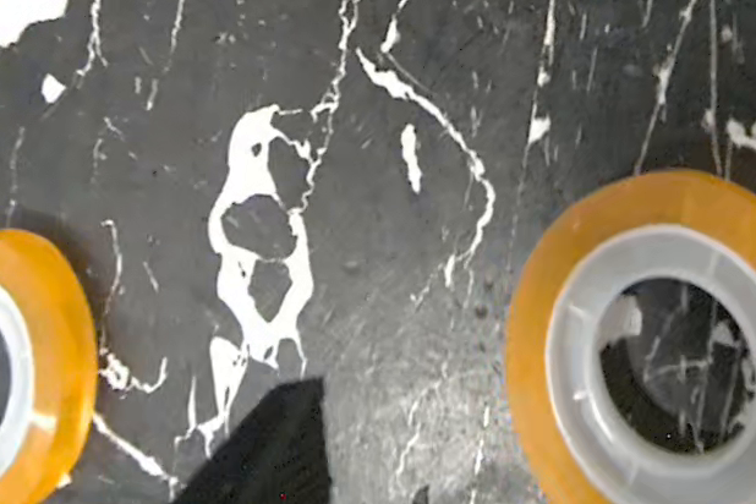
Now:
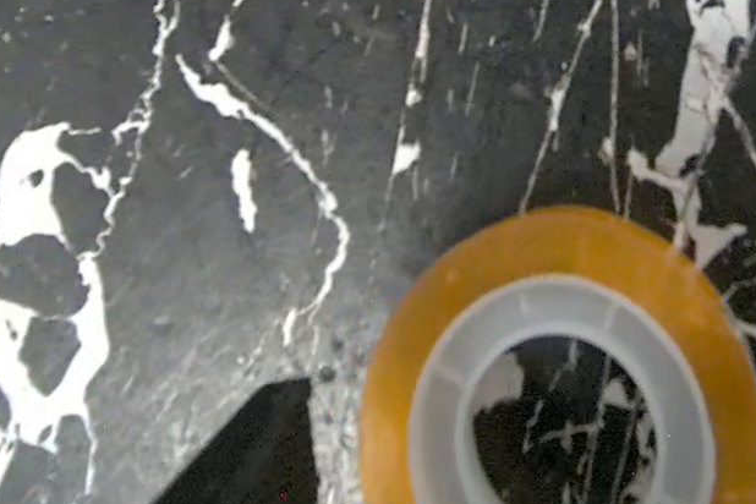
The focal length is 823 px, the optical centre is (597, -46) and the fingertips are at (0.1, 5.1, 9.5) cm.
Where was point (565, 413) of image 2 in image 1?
[679, 350]
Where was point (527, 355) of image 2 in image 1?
[644, 297]
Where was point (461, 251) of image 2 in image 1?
[584, 205]
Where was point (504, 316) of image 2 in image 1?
[621, 260]
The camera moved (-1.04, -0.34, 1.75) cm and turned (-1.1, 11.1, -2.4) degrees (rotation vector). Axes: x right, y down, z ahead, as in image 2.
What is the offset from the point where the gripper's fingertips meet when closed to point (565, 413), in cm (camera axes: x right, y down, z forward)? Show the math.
Match in image 1: (679, 350)
Lens distortion: small
Corrected for the turn = (679, 350) rotated by (1.1, -11.1, 2.4) degrees = (503, 331)
Parallax in y = 331 - 413 = -82 px
Pixels from centre = 331 - (-46) = 377 px
Depth = (focal length × move down - pixels from centre × move ahead) / parallax = (823 × (-0.34) - 377 × 1.75) / (-82) = (-279.82 - 659.75) / (-82) = -939.57 / (-82) = 11.5 cm
Right of the camera ≈ -0.4 cm
Down from the camera ≈ 6.0 cm
From the fingertips = (right, down, depth) - fingertips = (-0.4, 6.0, 11.5) - (0.1, 5.1, 9.5) = (-0.5, 0.9, 2.0) cm
Would closing now pinch that exact spot? maybe
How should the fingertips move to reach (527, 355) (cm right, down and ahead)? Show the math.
Match in image 1: (644, 297)
Lens distortion: small
Corrected for the turn = (644, 297) rotated by (1.1, -11.1, 2.4) degrees = (470, 280)
Parallax in y = 280 - 355 = -75 px
Pixels from centre = 280 - (-46) = 326 px
Depth = (focal length × move down - pixels from centre × move ahead) / parallax = (823 × (-0.34) - 326 × 1.75) / (-75) = (-279.82 - 570.5) / (-75) = -850.32 / (-75) = 11.3 cm
Right of the camera ≈ -0.9 cm
Down from the camera ≈ 5.1 cm
From the fingertips = (right, down, depth) - fingertips = (-0.9, 5.1, 11.3) - (0.1, 5.1, 9.5) = (-1.0, 0.0, 1.8) cm
Would closing now pinch that exact spot? no
